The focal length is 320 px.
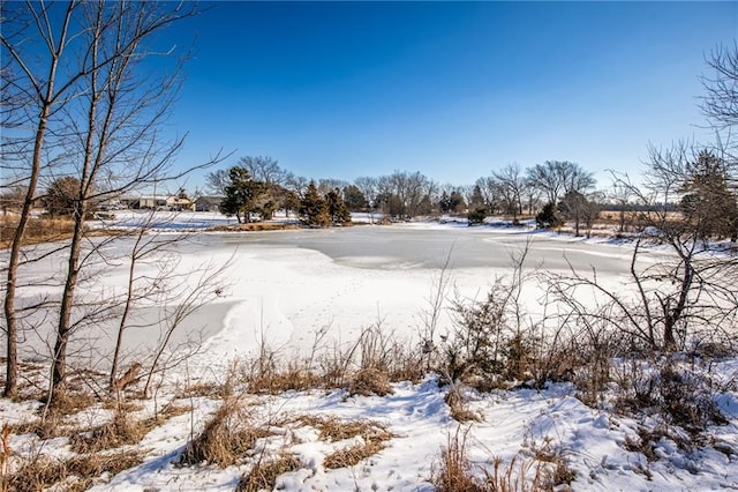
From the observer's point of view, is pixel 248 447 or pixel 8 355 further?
pixel 8 355

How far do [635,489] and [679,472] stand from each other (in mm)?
421

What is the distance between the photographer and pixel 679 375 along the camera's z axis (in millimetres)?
3127

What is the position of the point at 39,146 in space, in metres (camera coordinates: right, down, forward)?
(-2.85, -0.86, 2.78)

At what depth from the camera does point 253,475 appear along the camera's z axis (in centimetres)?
194

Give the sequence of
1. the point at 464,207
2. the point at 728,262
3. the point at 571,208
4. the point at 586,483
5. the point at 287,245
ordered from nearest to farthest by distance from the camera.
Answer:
the point at 586,483
the point at 728,262
the point at 287,245
the point at 571,208
the point at 464,207

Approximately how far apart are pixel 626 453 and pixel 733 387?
190 cm

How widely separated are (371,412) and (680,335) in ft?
13.9

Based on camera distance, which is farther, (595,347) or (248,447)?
(595,347)

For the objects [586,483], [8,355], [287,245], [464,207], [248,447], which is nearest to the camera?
[586,483]

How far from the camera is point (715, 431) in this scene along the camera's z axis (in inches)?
94.5

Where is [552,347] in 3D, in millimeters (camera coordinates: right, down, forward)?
(2141, 1174, 3738)

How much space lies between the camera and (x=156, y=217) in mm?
3287

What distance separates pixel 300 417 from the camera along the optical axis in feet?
9.00

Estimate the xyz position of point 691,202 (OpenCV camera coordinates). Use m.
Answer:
(4.59, -0.62, 4.58)

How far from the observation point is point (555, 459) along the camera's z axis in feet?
6.83

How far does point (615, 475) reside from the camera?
1.97 meters

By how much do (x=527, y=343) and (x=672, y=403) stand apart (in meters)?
1.41

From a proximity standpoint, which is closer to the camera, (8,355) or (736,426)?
(736,426)

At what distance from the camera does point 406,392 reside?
3.47m

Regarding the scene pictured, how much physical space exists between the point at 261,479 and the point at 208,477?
325 millimetres

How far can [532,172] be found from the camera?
55750 mm

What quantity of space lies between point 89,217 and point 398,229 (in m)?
36.7
